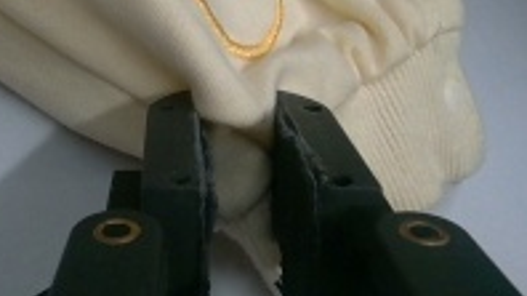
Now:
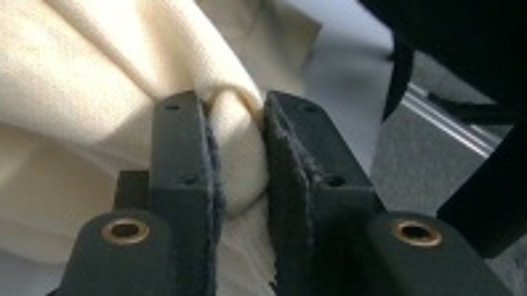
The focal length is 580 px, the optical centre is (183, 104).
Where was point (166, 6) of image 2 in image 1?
moved
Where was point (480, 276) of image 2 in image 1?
on the gripper
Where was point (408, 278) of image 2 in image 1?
on the gripper
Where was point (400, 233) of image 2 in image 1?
on the gripper
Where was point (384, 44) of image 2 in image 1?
out of view
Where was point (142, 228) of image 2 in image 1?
on the gripper
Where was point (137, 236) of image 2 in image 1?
on the gripper
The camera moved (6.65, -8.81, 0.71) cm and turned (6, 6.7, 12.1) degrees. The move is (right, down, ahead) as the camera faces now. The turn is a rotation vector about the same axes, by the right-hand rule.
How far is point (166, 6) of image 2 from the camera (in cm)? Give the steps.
In image 1: it moved, so can't triangulate
Depth ≈ 10.8 cm
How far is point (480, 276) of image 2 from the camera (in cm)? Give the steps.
In image 1: it moves with the camera, so can't triangulate
Depth ≈ 6.1 cm
